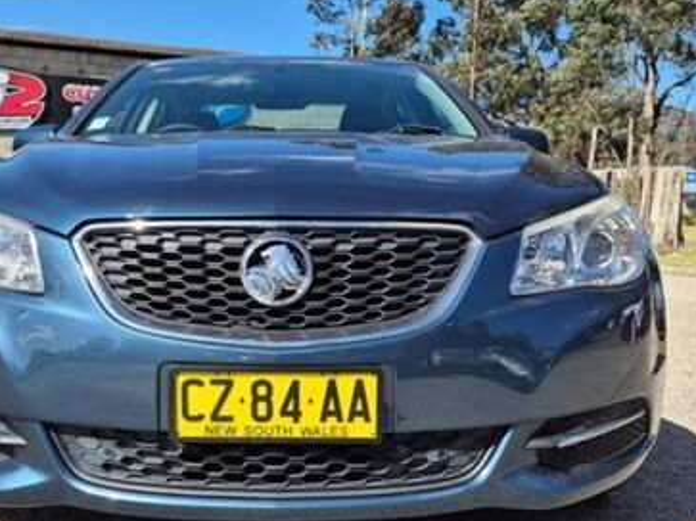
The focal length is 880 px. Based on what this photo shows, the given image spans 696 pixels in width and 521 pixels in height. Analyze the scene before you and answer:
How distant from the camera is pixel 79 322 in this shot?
5.56 ft

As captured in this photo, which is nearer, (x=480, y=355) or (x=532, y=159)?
(x=480, y=355)

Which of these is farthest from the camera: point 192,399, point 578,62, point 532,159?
point 578,62

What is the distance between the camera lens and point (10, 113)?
52.7ft

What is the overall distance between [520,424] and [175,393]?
0.70 meters

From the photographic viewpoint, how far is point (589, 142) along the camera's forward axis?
31.6 meters

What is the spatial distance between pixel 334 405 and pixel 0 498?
739 mm

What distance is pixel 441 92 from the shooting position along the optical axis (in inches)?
131

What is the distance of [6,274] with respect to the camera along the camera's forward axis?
1.80 m

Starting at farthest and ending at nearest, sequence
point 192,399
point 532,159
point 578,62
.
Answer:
point 578,62, point 532,159, point 192,399

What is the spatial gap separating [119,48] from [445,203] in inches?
644

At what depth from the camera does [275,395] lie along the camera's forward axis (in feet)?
5.50

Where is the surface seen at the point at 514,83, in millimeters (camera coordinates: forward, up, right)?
(33290, 6581, 6148)

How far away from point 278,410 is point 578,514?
1081 mm

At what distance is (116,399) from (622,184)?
15.1 metres

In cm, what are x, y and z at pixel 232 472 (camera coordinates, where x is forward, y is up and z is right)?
(176, -43, -23)

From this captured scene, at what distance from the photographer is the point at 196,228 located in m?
1.76

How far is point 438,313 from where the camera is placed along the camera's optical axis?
1.76 meters

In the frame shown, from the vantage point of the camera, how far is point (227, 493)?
1.72m

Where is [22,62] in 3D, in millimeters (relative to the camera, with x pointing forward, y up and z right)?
(16212, 3765, -6171)

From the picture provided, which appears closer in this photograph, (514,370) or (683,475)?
(514,370)

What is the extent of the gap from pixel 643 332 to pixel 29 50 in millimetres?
16315

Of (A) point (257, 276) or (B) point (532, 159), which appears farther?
(B) point (532, 159)
